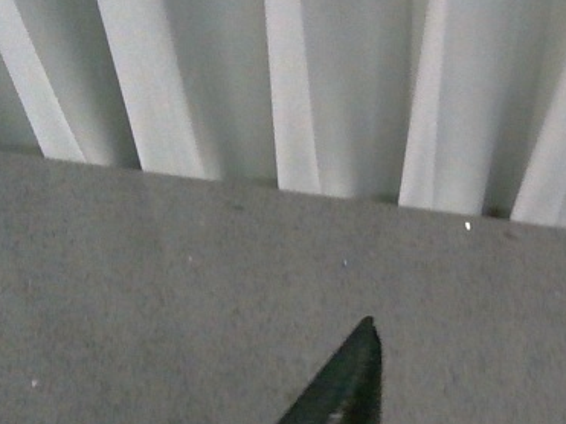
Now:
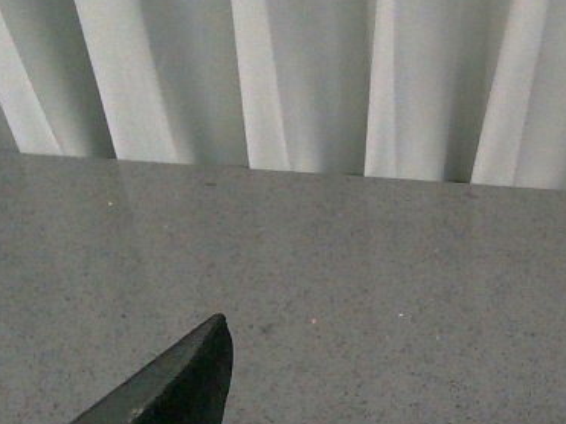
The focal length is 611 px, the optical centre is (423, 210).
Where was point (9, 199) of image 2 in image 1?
[31, 214]
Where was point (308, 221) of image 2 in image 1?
[338, 260]
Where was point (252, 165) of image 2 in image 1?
[281, 186]
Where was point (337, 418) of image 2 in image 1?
out of view
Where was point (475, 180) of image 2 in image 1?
[515, 217]
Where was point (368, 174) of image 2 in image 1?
[403, 204]
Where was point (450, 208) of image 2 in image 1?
[488, 250]
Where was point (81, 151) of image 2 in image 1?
[105, 159]
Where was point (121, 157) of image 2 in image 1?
[146, 169]
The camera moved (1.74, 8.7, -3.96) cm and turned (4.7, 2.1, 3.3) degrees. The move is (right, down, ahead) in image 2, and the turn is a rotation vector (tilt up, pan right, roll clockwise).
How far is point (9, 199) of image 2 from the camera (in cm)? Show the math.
Same point in image 1: (31, 214)
Lens distortion: small
Corrected for the turn = (31, 214) rotated by (-4.7, -2.1, -3.3) degrees = (-1, 289)
Shift in y = 289 − 199 = 90 px
Pixels from centre = 289 − 210 = 79 px
Depth = (focal length × move down − pixels from centre × move ahead) ÷ shift = (611 × 8.7 − 79 × (-3.96)) ÷ 90 = (5315.7 − (-312.84)) ÷ 90 = 5628.54 ÷ 90 = 62.5 cm
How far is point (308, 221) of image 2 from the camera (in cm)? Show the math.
Same point in image 1: (338, 260)
Lens distortion: small
Corrected for the turn = (338, 260) rotated by (-4.7, -2.1, -3.3) degrees = (319, 317)
Shift in y = 317 − 221 = 96 px
Pixels from centre = 317 − 210 = 107 px
Depth = (focal length × move down − pixels from centre × move ahead) ÷ shift = (611 × 8.7 − 107 × (-3.96)) ÷ 96 = (5315.7 − (-423.72)) ÷ 96 = 5739.42 ÷ 96 = 59.8 cm
